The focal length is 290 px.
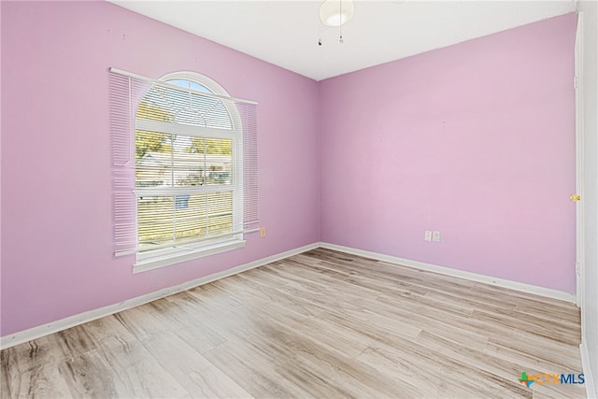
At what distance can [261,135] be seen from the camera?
3521 millimetres

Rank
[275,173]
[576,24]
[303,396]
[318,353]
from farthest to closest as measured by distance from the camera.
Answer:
[275,173] → [576,24] → [318,353] → [303,396]

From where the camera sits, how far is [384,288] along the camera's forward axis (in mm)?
2871

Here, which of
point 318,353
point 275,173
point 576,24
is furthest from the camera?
point 275,173

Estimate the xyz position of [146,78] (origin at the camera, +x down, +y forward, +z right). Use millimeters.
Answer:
(-1037, 2506, -1304)

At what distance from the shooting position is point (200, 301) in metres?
2.61

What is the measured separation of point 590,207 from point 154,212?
3.08 m

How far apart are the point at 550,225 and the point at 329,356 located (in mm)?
2346

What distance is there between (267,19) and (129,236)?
2212 millimetres

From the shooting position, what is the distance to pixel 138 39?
2480 mm

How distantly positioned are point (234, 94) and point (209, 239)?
5.25 feet

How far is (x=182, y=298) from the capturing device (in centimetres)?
267

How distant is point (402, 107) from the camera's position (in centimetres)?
348

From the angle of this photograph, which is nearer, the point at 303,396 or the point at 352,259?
the point at 303,396

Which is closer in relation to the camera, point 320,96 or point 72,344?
point 72,344

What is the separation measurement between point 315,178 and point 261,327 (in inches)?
101

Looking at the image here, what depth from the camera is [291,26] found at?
267 centimetres

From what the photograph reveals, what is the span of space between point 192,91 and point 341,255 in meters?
2.68

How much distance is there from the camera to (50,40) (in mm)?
2039

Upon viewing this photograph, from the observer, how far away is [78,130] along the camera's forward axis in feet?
7.15

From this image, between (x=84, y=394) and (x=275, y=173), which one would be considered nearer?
(x=84, y=394)

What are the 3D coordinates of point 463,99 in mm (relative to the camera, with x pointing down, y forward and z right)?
(-1031, 3027, 1701)

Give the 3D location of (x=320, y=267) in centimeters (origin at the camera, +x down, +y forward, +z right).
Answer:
(81, 350, 26)
